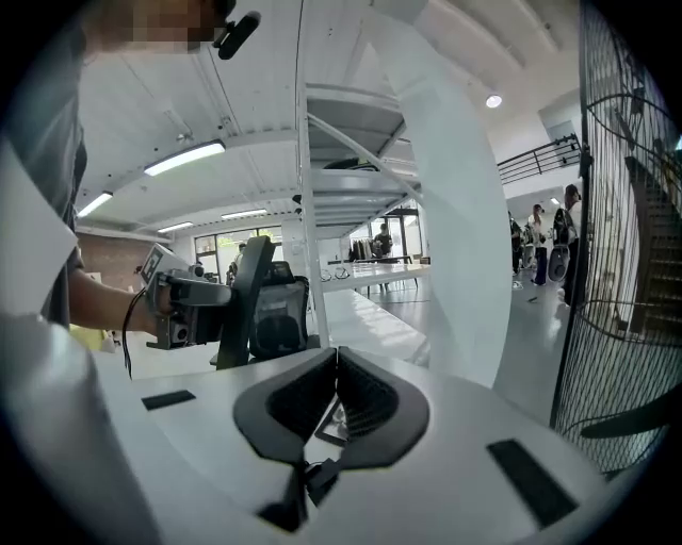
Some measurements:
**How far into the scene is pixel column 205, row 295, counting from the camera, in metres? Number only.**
0.168

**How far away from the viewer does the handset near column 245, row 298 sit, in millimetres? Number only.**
180

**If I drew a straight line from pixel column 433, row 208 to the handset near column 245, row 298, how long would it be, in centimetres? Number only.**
62.4

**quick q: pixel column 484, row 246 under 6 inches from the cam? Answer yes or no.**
No.

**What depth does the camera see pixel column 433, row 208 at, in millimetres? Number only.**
518

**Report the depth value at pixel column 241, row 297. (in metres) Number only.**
0.183

